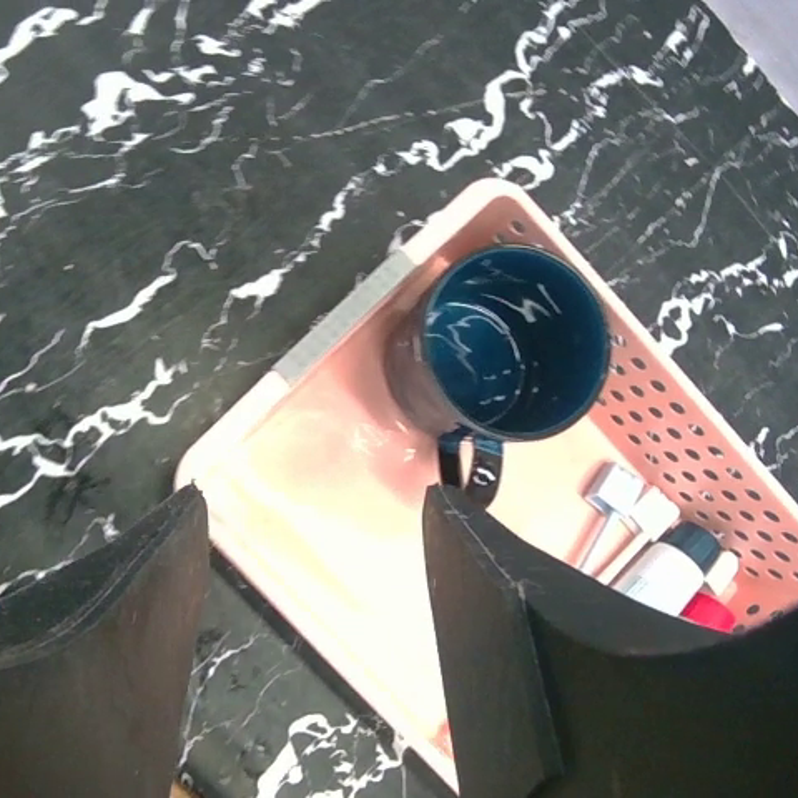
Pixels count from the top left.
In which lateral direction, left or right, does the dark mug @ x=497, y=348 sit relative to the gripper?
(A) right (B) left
(A)
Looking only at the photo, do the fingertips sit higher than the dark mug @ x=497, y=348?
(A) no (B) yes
(A)
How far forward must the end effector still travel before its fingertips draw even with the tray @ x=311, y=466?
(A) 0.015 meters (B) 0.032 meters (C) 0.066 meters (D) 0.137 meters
(D)
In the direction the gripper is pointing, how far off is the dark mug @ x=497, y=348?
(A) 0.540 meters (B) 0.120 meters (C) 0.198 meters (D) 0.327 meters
(C)
